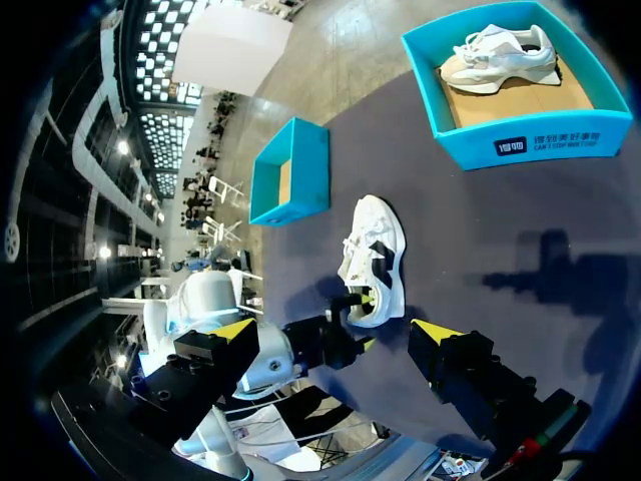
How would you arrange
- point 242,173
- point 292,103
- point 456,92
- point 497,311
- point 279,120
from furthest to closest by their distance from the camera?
point 242,173 > point 279,120 > point 292,103 > point 456,92 > point 497,311

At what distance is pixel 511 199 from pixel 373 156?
1.170 ft

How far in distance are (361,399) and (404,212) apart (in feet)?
1.772

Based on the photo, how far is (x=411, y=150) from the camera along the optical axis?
42.4 centimetres

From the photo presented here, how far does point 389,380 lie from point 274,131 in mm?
3672

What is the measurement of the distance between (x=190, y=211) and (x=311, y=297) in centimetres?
731.8

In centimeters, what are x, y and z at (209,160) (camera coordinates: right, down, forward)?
(-446.5, -306.4, 613.5)

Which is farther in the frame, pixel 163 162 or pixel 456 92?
pixel 163 162

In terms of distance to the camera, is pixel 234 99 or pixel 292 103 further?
pixel 234 99

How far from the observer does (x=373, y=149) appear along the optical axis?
0.512 meters

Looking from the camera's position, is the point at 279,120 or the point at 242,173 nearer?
the point at 279,120

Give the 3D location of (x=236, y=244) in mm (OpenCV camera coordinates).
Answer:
(-2072, -54, 4132)

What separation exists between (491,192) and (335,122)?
0.551 metres

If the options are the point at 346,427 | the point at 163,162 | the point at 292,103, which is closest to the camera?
the point at 346,427

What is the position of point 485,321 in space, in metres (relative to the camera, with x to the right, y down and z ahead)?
(0.272, 0.135, 0.293)

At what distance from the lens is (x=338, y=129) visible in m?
0.622

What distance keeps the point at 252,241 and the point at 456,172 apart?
11.764 feet

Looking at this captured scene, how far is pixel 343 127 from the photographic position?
23.79 inches

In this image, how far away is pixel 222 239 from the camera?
4.143 m

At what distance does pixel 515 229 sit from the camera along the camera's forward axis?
0.260 metres

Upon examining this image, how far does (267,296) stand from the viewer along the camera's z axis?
1.017m

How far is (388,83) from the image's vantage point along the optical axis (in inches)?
18.09

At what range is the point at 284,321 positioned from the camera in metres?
0.873
